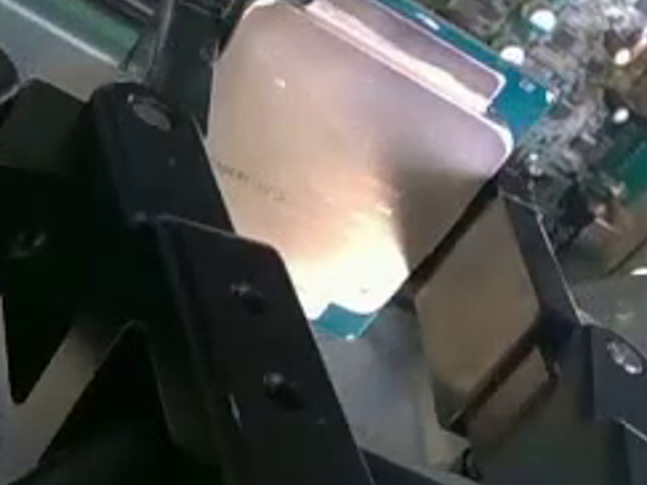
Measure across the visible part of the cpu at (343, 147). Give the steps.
True size ≈ 4.2 cm
Opposite edges: (213, 57), (454, 223)
Apparent size = √((454 − 213)² + (223 − 57)²) = 293 px
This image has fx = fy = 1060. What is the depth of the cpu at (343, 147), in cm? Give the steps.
Depth = focal length × true size / apparent size = 1060 × 4.2 / 293 = 15.2 cm
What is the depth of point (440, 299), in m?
0.15
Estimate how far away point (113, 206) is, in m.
0.10
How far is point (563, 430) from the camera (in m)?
0.11
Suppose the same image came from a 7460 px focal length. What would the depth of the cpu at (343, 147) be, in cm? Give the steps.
Depth = focal length × true size / apparent size = 7460 × 4.2 / 293 = 106.9 cm
